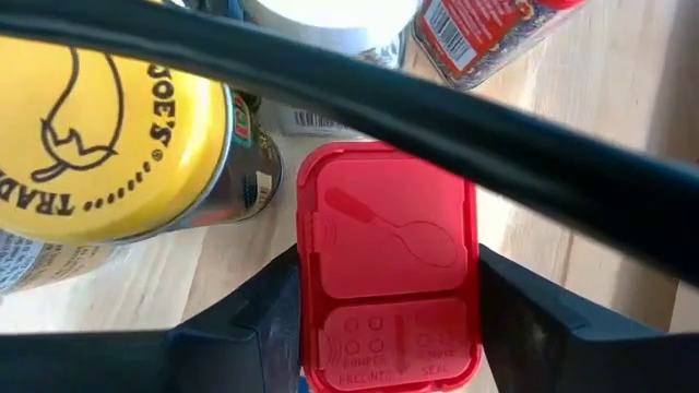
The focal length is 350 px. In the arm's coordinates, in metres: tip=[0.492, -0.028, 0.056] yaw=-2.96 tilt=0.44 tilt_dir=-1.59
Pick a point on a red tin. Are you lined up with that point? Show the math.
Red tin: at (388, 229)
Going straight down, the gripper lands at: (390, 258)
Error right in the picture ≈ -0.006 m
Error up in the picture ≈ 0.009 m
Picture right, in the arm's axes = (cos(yaw), sin(yaw)) = (cos(-2.96), sin(-2.96)) = (-0.984, -0.181)
Picture up, in the arm's axes = (-sin(yaw), cos(yaw)) = (0.181, -0.984)
Move = error right * picture right + error up * picture up = -0.006 * (-0.984, -0.181) + 0.009 * (0.181, -0.984) = (0.008, -0.008) m
Target = tip + move = (0.492, -0.028) + (0.008, -0.008) = (0.500, -0.036) m
Length of the move = sqrt(0.008^2 + (-0.008)^2) = 0.011 m
Lined up (within 0.02 m)? 0.011 < 0.02, so yes
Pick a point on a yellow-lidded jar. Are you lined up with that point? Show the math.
Yellow-lidded jar: at (103, 131)
Going straight down, the gripper lands at: (390, 258)
Error right in the picture ≈ -0.056 m
Error up in the picture ≈ 0.026 m
Picture right, in the arm's axes = (cos(yaw), sin(yaw)) = (cos(-2.96), sin(-2.96)) = (-0.984, -0.181)
Picture up, in the arm's axes = (-sin(yaw), cos(yaw)) = (0.181, -0.984)
Move = error right * picture right + error up * picture up = -0.056 * (-0.984, -0.181) + 0.026 * (0.181, -0.984) = (0.060, -0.015) m
Target = tip + move = (0.492, -0.028) + (0.060, -0.015) = (0.552, -0.043) m
Length of the move = sqrt(0.060^2 + (-0.015)^2) = 0.062 m
Lined up (within 0.02 m)? 0.062 >= 0.02, so no
